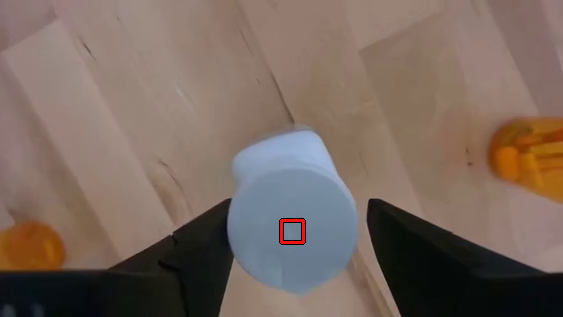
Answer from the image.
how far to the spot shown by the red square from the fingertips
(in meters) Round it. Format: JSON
{"answer_m": 0.03}

